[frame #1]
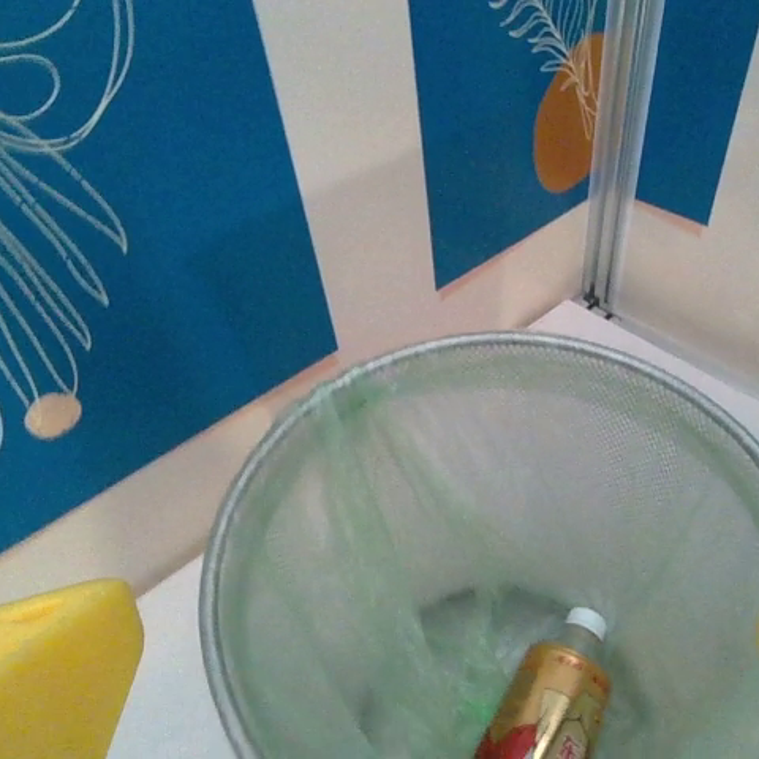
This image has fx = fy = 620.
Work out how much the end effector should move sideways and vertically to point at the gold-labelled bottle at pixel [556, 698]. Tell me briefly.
Just 7.7 centimetres to the right and 30.2 centimetres down.
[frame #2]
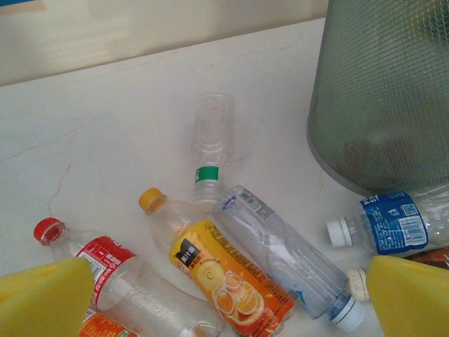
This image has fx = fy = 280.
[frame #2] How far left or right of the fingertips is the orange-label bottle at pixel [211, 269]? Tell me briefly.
Roughly 1.5 centimetres to the left for the orange-label bottle at pixel [211, 269].
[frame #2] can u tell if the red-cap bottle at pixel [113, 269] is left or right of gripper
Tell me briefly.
Left for the red-cap bottle at pixel [113, 269].
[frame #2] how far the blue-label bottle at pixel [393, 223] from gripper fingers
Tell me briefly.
About 24.7 centimetres.
